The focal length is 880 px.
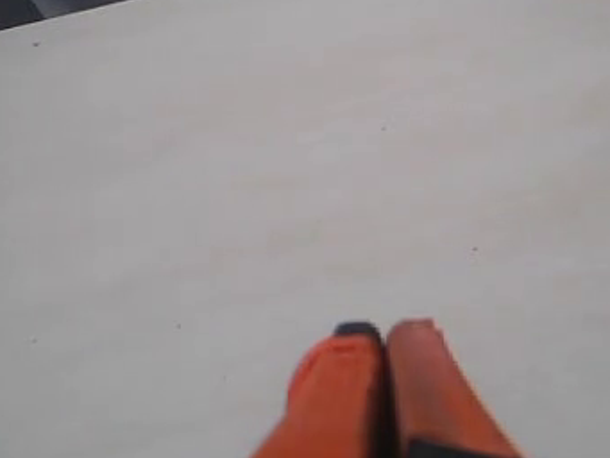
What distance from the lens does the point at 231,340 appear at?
0.368m

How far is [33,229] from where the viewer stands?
465mm

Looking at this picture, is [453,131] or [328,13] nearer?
[453,131]

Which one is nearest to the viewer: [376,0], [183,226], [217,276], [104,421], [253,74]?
[104,421]

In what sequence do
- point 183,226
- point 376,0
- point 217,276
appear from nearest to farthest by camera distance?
point 217,276
point 183,226
point 376,0

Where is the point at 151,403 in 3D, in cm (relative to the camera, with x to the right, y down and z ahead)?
(-5.8, 6.6, 35.4)

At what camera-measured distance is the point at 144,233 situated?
439 millimetres

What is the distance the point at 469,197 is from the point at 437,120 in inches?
2.73

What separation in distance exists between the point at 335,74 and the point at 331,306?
0.194 meters

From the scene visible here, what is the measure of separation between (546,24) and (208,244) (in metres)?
0.242

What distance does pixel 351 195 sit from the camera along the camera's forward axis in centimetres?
42.2

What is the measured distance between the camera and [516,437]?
0.983ft

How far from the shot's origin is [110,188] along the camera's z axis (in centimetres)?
47.7

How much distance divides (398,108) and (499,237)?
0.124 meters

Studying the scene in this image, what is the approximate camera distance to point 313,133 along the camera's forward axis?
1.551 feet

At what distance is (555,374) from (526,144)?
5.57 inches

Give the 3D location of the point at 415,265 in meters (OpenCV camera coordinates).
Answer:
(0.047, 0.016, 0.373)

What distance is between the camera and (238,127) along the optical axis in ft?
1.622

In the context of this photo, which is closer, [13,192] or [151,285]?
[151,285]

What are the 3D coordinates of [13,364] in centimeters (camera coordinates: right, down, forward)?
(-12.2, 5.6, 39.1)

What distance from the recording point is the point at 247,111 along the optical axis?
0.506 m

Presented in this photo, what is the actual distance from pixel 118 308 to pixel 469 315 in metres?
0.156

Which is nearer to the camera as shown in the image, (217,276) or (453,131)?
(217,276)
